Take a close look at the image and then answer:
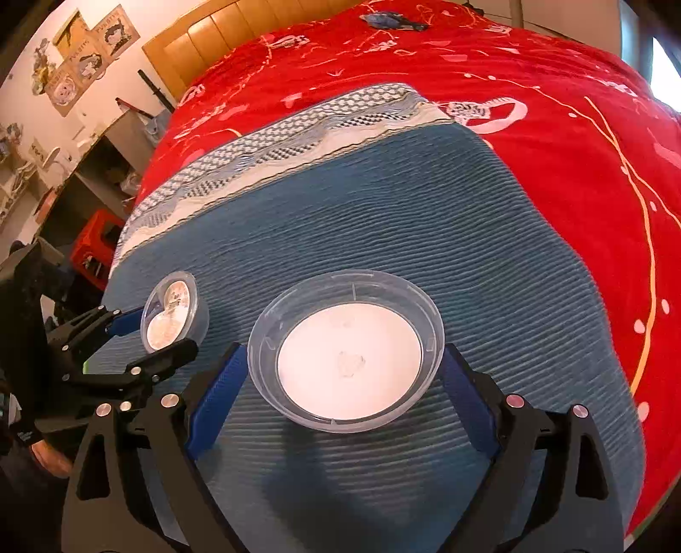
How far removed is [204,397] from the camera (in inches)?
2.85

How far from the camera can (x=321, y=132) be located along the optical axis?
0.303 metres

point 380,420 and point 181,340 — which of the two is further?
point 181,340

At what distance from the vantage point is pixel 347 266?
18.4 cm

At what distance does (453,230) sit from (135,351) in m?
0.329

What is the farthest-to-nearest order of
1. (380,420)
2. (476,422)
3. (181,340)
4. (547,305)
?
(181,340)
(547,305)
(380,420)
(476,422)

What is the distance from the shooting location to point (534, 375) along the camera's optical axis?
101 millimetres

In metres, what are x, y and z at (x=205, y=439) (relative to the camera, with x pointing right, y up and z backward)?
(-0.045, -0.054, -0.065)

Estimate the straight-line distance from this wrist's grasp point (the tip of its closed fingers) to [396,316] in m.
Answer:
0.032

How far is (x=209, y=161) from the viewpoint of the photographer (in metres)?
0.368

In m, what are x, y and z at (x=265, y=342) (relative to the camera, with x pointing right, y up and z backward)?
(-0.042, -0.037, -0.136)

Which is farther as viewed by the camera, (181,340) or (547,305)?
(181,340)

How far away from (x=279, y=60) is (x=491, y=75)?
922 millimetres

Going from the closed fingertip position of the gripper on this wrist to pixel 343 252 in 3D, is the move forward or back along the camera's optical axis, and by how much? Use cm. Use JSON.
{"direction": "forward", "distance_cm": 6.3}

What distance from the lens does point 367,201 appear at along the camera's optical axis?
21.2 cm

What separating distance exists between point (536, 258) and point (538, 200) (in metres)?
0.063

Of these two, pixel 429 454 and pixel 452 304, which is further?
pixel 452 304

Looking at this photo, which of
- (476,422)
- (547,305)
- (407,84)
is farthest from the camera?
(407,84)

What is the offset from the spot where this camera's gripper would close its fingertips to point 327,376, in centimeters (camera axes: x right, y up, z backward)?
(-0.9, -1.4, 0.6)

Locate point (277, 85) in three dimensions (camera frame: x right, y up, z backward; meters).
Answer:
(-0.157, 0.459, -0.502)

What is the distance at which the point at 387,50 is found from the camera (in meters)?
0.481

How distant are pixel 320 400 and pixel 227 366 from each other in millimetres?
48

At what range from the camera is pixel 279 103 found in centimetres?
41.2

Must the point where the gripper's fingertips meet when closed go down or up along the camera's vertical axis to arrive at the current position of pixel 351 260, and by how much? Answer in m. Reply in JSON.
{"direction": "up", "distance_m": 0.046}

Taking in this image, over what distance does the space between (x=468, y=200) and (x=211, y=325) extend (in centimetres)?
23.1

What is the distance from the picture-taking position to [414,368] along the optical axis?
0.116 meters

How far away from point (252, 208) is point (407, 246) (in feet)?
0.560
